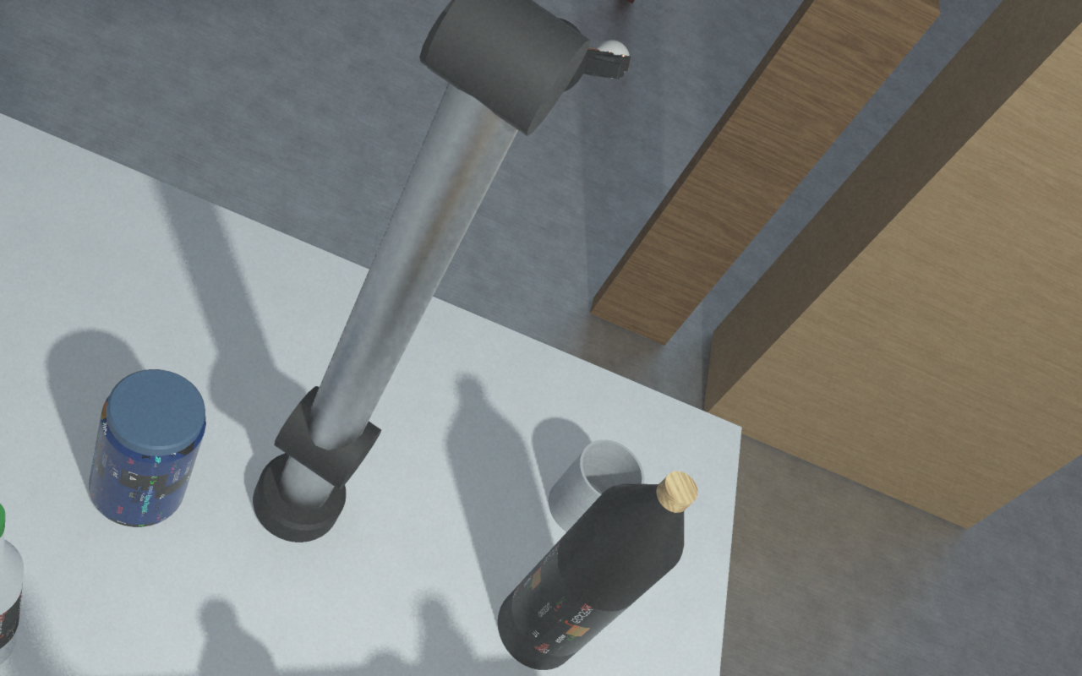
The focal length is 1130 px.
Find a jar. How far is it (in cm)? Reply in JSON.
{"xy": [146, 447], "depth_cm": 93.7}
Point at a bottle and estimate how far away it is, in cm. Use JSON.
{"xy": [596, 570], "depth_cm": 96.9}
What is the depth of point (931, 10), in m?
1.821
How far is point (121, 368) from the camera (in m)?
1.134
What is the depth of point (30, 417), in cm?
106.9
